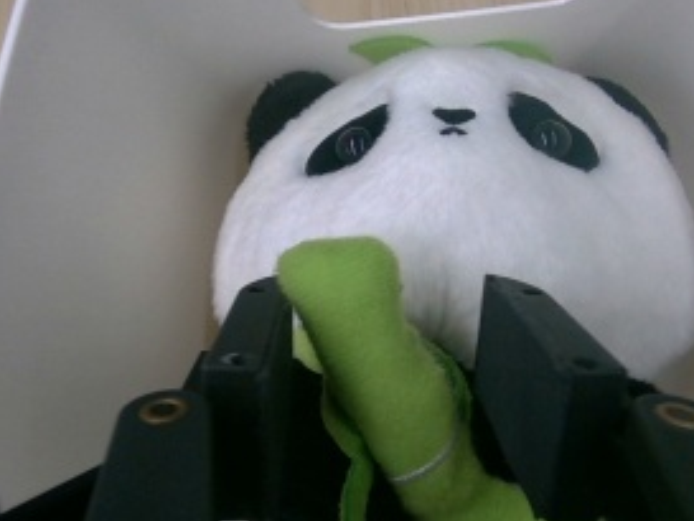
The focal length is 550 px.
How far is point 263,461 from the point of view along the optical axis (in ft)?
0.239

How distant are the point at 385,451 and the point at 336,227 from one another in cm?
6.1

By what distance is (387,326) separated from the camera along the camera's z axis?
8.7 centimetres

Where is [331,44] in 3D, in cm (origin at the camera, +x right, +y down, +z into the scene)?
(-0.5, -7.1, 18.4)

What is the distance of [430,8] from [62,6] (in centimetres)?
19.7

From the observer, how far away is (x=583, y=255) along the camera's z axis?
118mm

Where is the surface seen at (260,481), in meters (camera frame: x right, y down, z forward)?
(-0.012, 0.030, 0.073)

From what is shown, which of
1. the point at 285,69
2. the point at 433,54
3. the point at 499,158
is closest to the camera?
the point at 499,158

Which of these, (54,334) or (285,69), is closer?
(54,334)

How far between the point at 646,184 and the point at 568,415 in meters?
0.102

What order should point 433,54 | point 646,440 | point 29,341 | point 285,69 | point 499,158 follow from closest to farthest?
point 646,440 → point 29,341 → point 499,158 → point 433,54 → point 285,69

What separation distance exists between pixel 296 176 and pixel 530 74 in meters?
0.071

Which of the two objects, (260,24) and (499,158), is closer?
(499,158)

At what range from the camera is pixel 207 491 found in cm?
5.4

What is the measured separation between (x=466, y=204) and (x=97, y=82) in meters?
0.097

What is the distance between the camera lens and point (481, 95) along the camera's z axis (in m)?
0.149

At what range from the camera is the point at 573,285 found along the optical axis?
11.4cm

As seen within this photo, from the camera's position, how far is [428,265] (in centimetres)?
11.4

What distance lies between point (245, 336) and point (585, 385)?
0.150 feet

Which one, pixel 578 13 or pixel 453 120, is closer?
pixel 453 120

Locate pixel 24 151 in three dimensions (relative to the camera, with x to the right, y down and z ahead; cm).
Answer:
(-6.9, -2.3, 11.7)

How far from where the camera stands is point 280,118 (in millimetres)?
182

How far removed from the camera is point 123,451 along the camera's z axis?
0.060 metres
